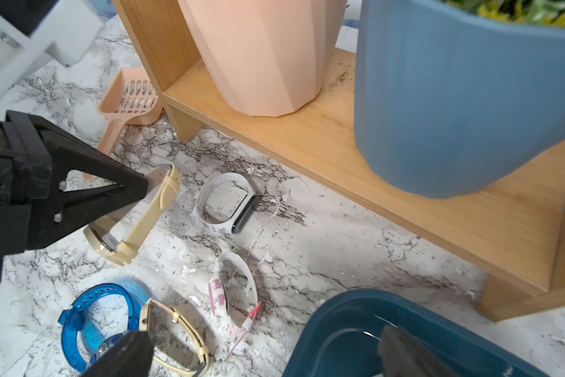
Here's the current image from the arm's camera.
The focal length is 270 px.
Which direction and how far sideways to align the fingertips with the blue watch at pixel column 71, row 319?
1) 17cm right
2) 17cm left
2
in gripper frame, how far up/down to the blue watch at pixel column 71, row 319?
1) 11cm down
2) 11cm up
1
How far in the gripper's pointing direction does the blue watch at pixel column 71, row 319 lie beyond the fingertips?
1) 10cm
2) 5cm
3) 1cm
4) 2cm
1
